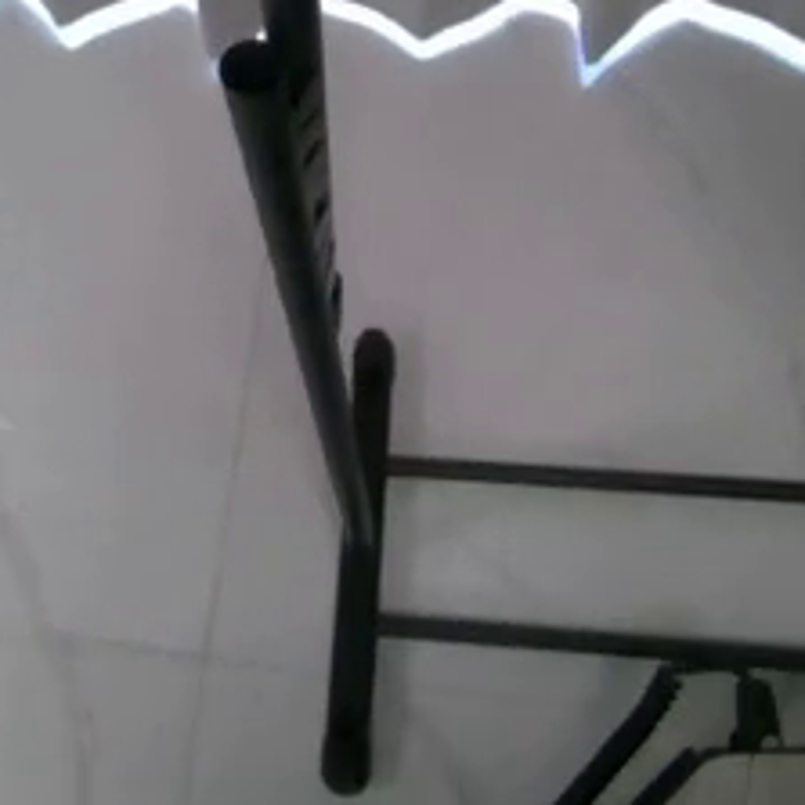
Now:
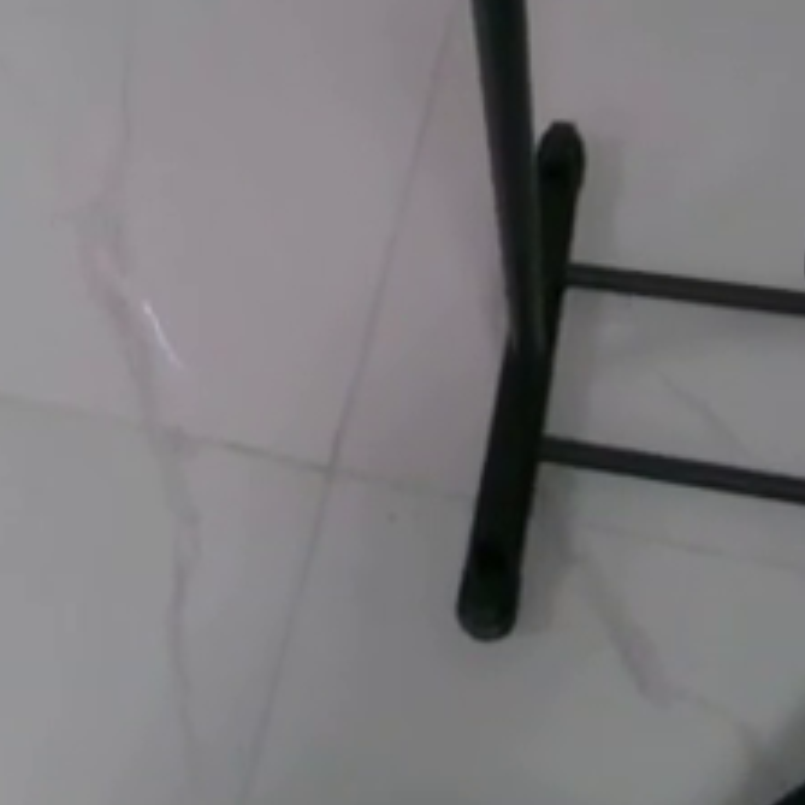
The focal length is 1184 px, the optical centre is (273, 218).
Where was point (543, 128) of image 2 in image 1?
[355, 331]
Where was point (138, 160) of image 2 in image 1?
[2, 380]
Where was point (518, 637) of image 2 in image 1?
[373, 790]
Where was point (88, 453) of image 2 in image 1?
out of view
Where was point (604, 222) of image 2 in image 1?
[415, 415]
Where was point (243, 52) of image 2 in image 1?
[87, 268]
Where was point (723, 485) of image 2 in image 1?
[528, 639]
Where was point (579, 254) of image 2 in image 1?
[395, 446]
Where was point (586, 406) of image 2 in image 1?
[412, 584]
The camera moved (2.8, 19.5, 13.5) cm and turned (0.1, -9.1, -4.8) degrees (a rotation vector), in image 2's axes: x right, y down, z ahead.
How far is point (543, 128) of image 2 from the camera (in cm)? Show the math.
In image 1: (355, 331)
Lens distortion: small
With the camera's turn undone = (355, 331) rotated by (-0.1, 9.1, 4.8) degrees = (537, 350)
Shift in y = 350 - 128 = 222 px
Pixels from centre = 350 - 218 = 132 px
Depth = (focal length · move down - pixels from centre · move ahead) / shift = (1184 · 19.5 - 132 · 13.5) / 222 = (23088 - 1782) / 222 = 21306 / 222 = 96.0 cm
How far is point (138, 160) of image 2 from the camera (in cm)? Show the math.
In image 1: (2, 380)
Lens distortion: small
With the camera's turn undone = (2, 380) rotated by (-0.1, 9.1, 4.8) degrees = (182, 363)
Shift in y = 363 - 160 = 203 px
Pixels from centre = 363 - 218 = 145 px
Depth = (focal length · move down - pixels from centre · move ahead) / shift = (1184 · 19.5 - 145 · 13.5) / 203 = (23088 - 1957.5) / 203 = 21130.5 / 203 = 104.1 cm
